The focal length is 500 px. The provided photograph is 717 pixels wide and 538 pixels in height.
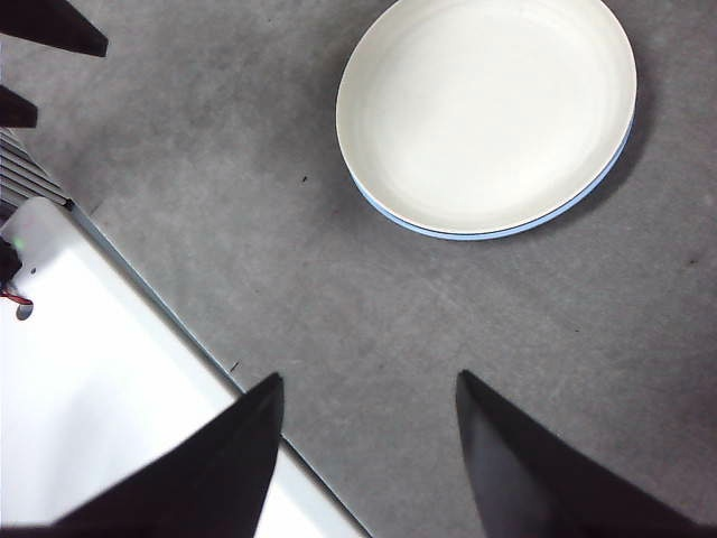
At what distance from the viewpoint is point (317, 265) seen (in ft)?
1.260

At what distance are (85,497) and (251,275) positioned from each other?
0.673ft

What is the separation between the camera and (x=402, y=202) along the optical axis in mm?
360

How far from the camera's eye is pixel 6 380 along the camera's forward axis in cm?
43.9

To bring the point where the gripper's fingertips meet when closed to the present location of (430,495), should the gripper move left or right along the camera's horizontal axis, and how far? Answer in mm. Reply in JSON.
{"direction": "right", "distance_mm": 38}

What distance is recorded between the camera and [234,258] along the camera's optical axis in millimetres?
408

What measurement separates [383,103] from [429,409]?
0.233 metres

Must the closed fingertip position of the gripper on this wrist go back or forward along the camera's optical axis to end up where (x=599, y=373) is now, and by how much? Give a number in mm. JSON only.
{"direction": "forward", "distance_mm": 178}

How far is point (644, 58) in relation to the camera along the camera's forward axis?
0.355m

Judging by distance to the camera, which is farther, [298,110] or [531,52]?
[298,110]

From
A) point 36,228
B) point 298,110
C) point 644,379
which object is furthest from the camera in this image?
point 36,228

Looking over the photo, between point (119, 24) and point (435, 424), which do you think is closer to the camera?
point (435, 424)

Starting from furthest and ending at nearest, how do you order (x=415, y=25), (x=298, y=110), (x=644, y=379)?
(x=298, y=110)
(x=415, y=25)
(x=644, y=379)

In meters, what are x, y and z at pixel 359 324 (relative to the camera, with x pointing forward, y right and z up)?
(0.359, -0.006, -0.041)

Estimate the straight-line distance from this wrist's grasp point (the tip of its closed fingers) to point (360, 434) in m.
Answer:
0.226

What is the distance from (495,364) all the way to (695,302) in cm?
12.0

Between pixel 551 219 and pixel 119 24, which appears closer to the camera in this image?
pixel 551 219

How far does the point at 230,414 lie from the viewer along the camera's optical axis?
0.099m

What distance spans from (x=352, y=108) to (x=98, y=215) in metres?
0.263

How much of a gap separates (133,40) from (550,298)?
0.491 meters

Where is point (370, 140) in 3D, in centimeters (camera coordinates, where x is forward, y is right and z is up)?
(38.5, 0.2, 9.7)

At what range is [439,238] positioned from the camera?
340 millimetres

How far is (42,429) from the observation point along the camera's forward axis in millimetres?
410

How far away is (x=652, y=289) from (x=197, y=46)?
0.453 metres

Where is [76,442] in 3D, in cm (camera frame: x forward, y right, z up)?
(39.6, -22.7, -13.6)

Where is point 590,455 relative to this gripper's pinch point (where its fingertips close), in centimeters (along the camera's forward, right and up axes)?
(16.7, 12.7, -7.8)

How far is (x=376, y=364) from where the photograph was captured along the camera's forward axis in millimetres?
345
